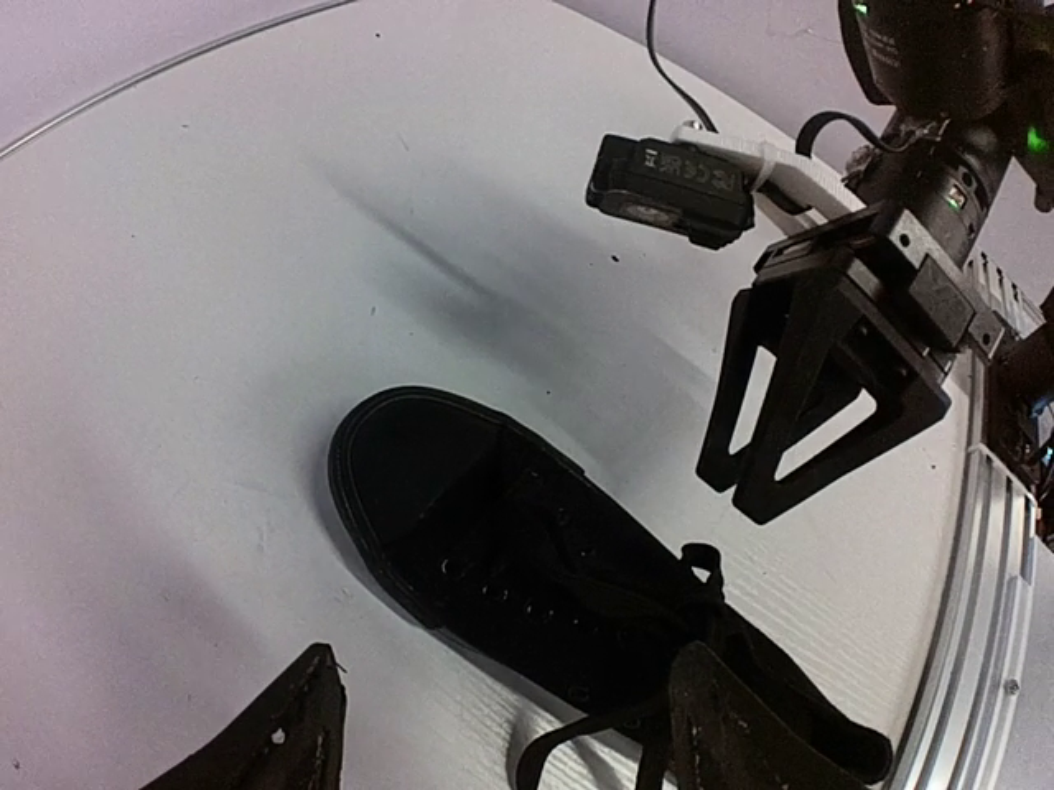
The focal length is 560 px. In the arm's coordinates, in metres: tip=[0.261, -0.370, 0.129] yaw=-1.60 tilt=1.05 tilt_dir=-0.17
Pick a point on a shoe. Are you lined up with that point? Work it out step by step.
Shoe: pixel (478, 525)
Where the gripper would land if lowered vertically: (437, 692)
Gap right in the picture ≈ 0.005 m
Gap up in the picture ≈ 0.055 m
Picture right, in the arm's axes = (cos(yaw), sin(yaw)) = (cos(-1.60), sin(-1.60)) = (-0.029, -1.000)
Picture up, in the arm's axes = (-sin(yaw), cos(yaw)) = (1.000, -0.029)
Move = gap right * picture right + gap up * picture up = 0.005 * (-0.029, -1.000) + 0.055 * (1.000, -0.029) = (0.055, -0.007) m
Goal = tip + move = (0.261, -0.370) + (0.055, -0.007) = (0.316, -0.377) m
Length of the move = sqrt(0.055^2 + (-0.007)^2) = 0.055 m
Lined up (within 0.02 m)? 0.055 >= 0.02, so no
